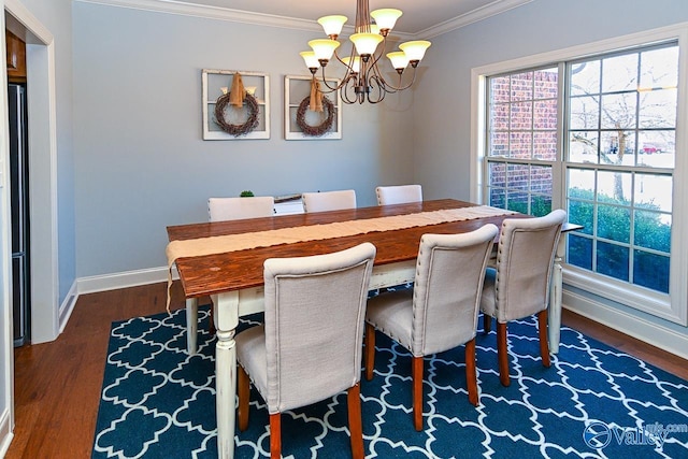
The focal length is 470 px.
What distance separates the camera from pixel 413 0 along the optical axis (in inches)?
157

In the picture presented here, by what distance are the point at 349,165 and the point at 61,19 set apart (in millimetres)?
2830

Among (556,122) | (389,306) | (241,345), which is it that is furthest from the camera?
(556,122)

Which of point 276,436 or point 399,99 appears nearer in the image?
point 276,436

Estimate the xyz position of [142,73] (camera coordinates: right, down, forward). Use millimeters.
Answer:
(-1729, -1337, 4066)

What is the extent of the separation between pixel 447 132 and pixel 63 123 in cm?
345

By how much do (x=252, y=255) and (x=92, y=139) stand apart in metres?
2.60

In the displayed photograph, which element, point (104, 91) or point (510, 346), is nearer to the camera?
point (510, 346)

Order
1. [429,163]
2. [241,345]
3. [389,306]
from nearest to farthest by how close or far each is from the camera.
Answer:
[241,345] < [389,306] < [429,163]

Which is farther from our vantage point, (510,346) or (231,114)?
(231,114)

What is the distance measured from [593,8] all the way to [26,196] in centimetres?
400

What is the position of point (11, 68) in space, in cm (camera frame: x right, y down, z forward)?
(-201, -98, 287)

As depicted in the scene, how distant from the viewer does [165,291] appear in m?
4.11

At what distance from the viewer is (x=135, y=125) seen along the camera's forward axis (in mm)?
4090

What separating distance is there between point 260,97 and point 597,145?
2927 mm

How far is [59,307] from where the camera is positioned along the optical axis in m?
3.33

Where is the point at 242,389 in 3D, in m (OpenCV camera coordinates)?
(-0.46, 0.72, 2.13)

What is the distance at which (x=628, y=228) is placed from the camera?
3328mm

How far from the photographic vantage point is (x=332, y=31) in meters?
2.71

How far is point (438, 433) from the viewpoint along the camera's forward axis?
7.04 ft

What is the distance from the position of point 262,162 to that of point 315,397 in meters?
3.17

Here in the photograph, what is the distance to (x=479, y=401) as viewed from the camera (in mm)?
2398

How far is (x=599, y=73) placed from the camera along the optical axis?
3441mm
